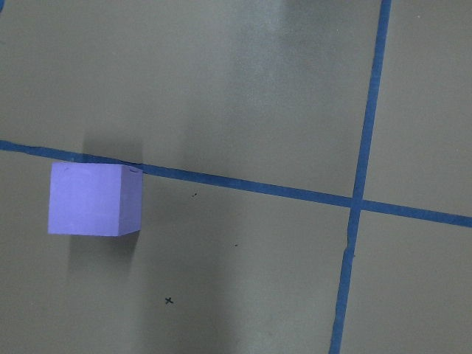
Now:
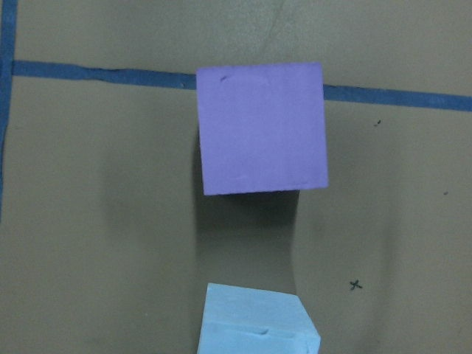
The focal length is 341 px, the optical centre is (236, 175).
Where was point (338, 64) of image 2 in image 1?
[172, 154]
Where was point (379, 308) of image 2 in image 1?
[183, 319]
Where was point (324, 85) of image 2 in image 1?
[162, 167]
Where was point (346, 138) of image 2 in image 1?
[172, 202]
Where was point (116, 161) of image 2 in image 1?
[25, 203]
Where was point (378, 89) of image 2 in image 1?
[197, 173]
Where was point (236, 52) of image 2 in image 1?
[108, 142]
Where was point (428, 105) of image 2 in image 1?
[229, 186]
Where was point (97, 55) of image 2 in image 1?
[23, 137]
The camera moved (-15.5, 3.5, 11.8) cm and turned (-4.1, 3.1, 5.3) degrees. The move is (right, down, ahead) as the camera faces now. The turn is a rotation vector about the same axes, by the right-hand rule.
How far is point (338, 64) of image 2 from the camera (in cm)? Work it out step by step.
Same point in image 1: (172, 154)
Lens distortion: small
With the camera's turn undone = (172, 154) rotated by (4.1, -3.1, -5.3) degrees = (149, 136)
Parallax in x = 149 − 338 = -189 px
Pixels from centre = 149 − 236 = -87 px
Depth = (focal length × move right − pixels from centre × move ahead) / parallax = (341 × (-15.5) − (-87) × 11.8) / (-189) = (-5285.5 − (-1026.6)) / (-189) = -4258.9 / (-189) = 22.5 cm
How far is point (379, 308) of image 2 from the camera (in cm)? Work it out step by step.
Same point in image 1: (183, 319)
Lens distortion: small
With the camera's turn undone = (183, 319) rotated by (4.1, -3.1, -5.3) degrees = (178, 297)
Parallax in x = 178 − 379 = -201 px
Pixels from centre = 178 − 236 = -58 px
Depth = (focal length × move right − pixels from centre × move ahead) / parallax = (341 × (-15.5) − (-58) × 11.8) / (-201) = (-5285.5 − (-684.4)) / (-201) = -4601.1 / (-201) = 22.9 cm
